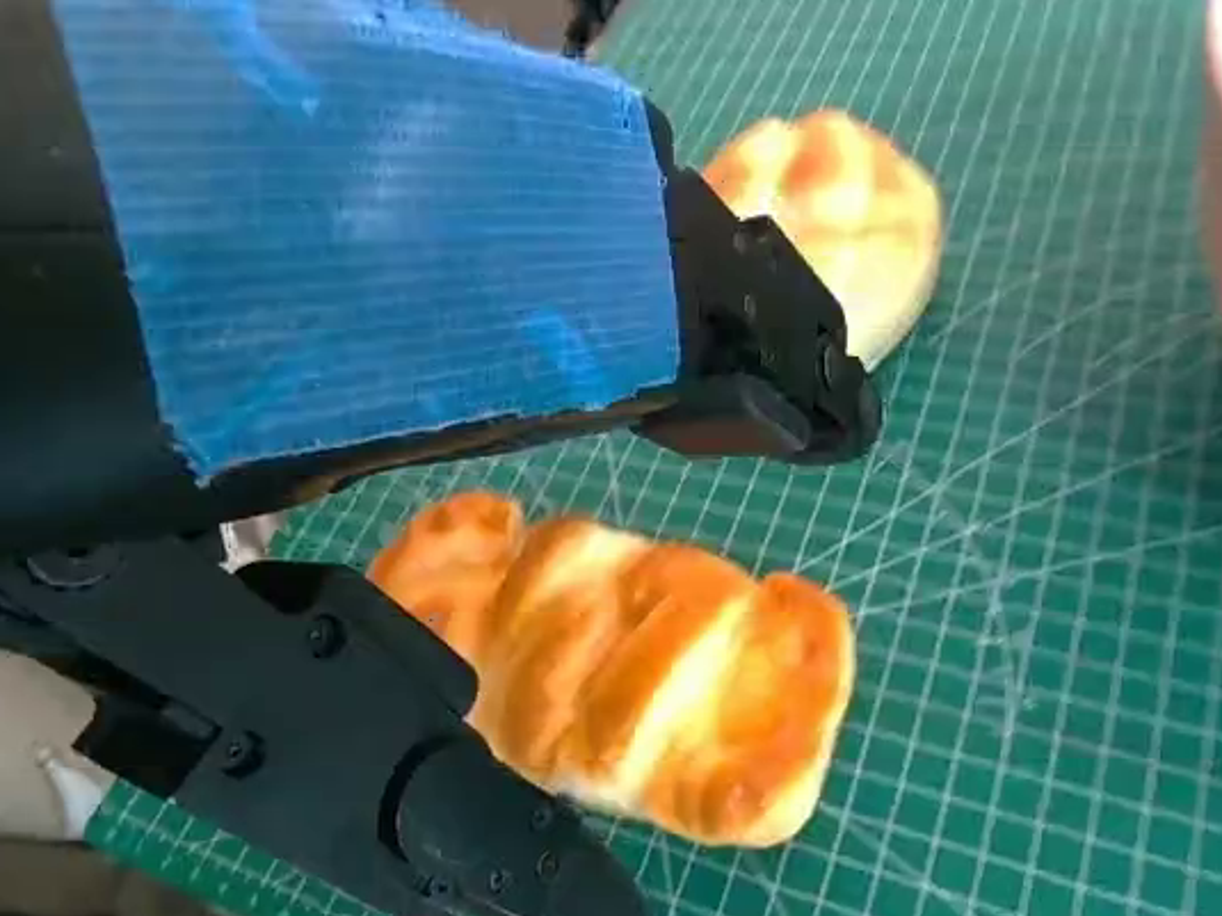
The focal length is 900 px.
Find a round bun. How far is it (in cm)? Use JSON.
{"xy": [834, 218], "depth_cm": 23.3}
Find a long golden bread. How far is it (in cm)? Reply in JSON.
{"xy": [642, 672], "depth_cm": 16.3}
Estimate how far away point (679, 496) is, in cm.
25.0
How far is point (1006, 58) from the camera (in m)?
0.321
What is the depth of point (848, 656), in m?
0.169
